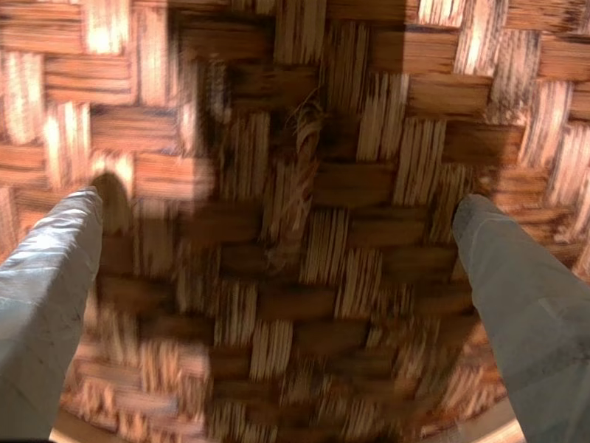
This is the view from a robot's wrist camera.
The spot at pixel 233,69 appears at a camera distance of 130 mm.
The spot at pixel 169,49 appears at a camera distance of 127 mm.
The spot at pixel 407,44 appears at a camera distance of 133 mm.
The spot at pixel 380,421 appears at a camera distance of 199 mm.
The spot at pixel 209,71 appears at a camera distance of 130 mm.
The spot at pixel 378,427 appears at a camera distance of 201 mm.
